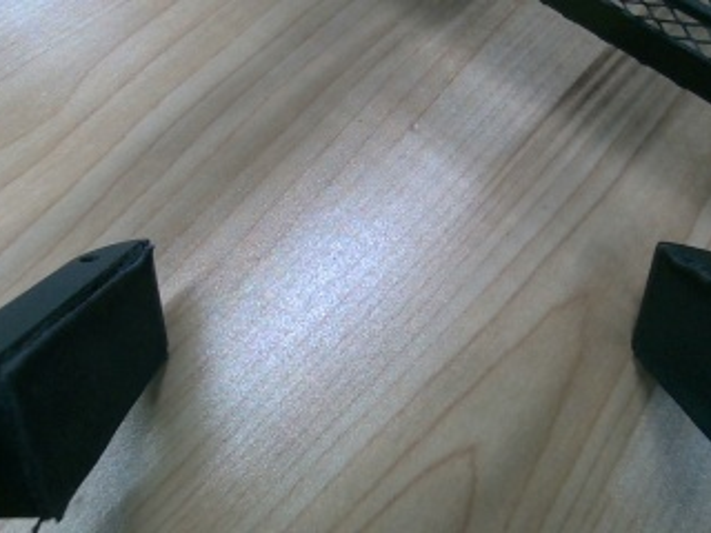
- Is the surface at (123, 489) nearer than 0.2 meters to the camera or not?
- Yes
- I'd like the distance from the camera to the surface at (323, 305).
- 0.134 meters
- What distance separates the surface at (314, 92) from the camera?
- 0.160 meters
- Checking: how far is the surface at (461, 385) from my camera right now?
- 0.126 meters
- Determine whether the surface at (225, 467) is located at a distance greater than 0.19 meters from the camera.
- No
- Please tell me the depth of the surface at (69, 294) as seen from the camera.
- 0.072 meters
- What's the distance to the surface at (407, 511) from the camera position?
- 0.115 meters
